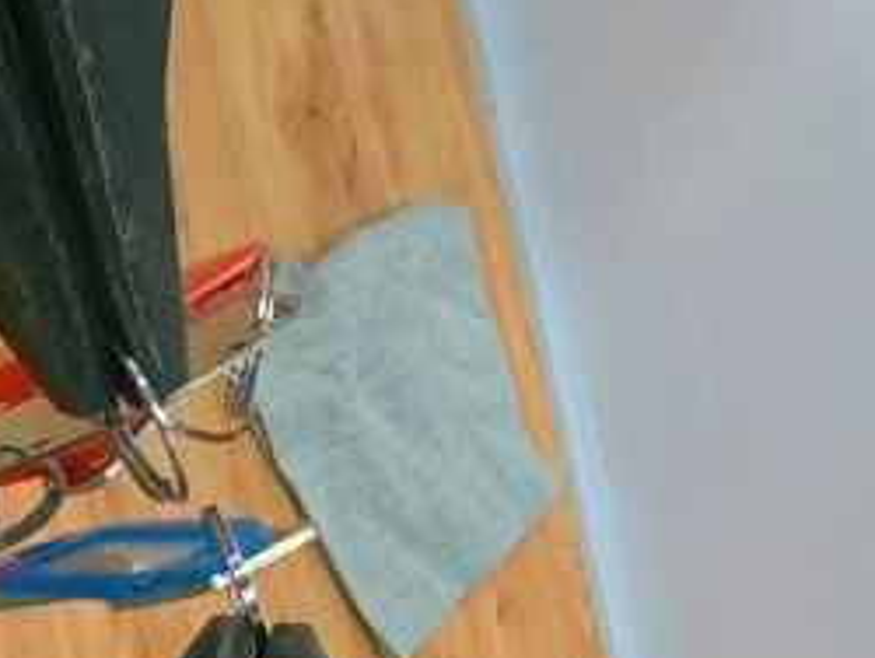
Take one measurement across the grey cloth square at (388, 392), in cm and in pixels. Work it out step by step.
Physical size ≈ 19.5 cm
Edges: (339, 246), (459, 600)
Size in pixels = √((459 − 339)² + (600 − 246)²) = 374 px
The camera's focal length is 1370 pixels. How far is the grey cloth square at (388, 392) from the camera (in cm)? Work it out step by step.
Depth = focal length × physical size ÷ size in pixels = 1370 × 19.5 ÷ 374 = 71.4 cm
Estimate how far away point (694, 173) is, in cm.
77.1
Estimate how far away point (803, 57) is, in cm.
72.0
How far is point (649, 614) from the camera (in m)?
0.832
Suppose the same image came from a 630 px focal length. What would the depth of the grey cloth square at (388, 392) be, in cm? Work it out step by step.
Depth = focal length × physical size ÷ size in pixels = 630 × 19.5 ÷ 374 = 32.8 cm
